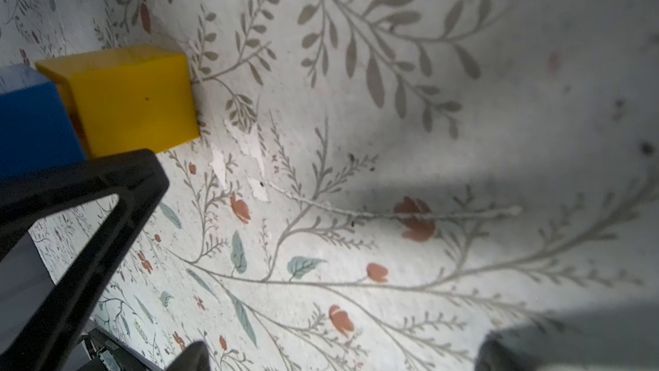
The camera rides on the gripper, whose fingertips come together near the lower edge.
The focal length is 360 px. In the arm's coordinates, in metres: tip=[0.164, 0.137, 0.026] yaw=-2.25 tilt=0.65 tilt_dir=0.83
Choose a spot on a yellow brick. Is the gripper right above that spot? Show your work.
Yellow brick: at (127, 97)
Where the gripper would land: (392, 307)
Gap right in the image ≈ -0.095 m
Gap up in the image ≈ 0.051 m
Image right, in the arm's axes = (cos(yaw), sin(yaw)) = (cos(-2.25), sin(-2.25)) = (-0.628, -0.778)
Image up, in the arm's axes = (-sin(yaw), cos(yaw)) = (0.778, -0.628)
Move = gap right × image right + gap up × image up = -0.095 × (-0.628, -0.778) + 0.051 × (0.778, -0.628) = (0.099, 0.042) m
Target = tip + move = (0.164, 0.137) + (0.099, 0.042) = (0.263, 0.179) m
Distance to move = √(0.099² + 0.042²) = 0.108 m
Lined up (within 0.02 m)? 0.108 ≥ 0.02, so no
